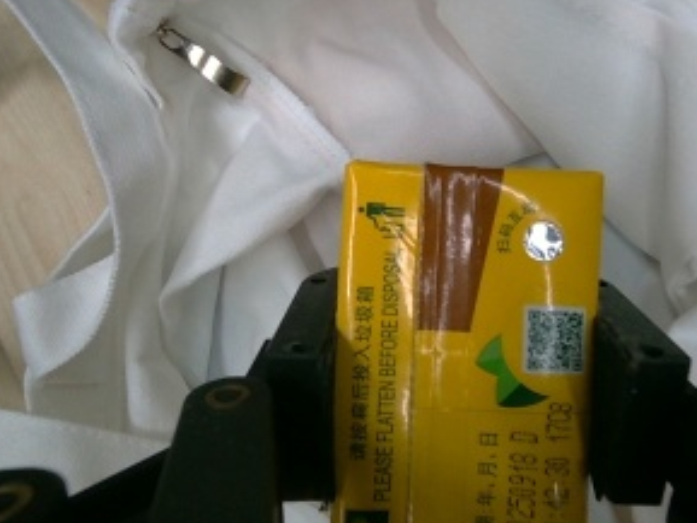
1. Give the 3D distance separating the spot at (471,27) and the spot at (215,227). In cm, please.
12 cm
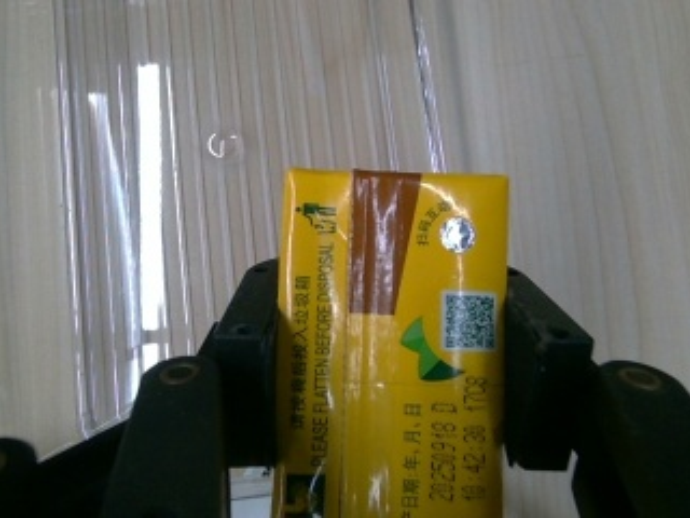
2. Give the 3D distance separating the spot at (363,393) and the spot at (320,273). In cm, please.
2 cm
